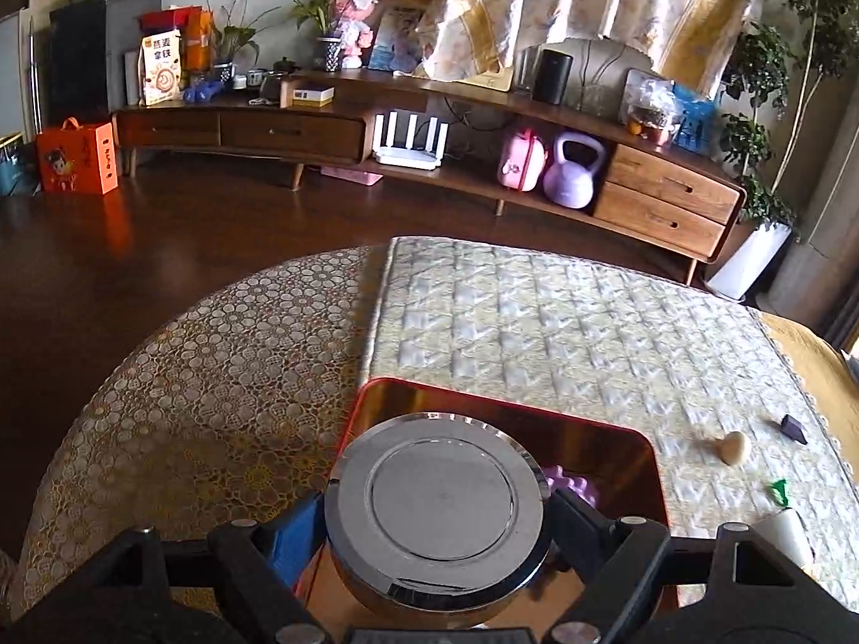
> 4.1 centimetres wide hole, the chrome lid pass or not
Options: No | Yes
No
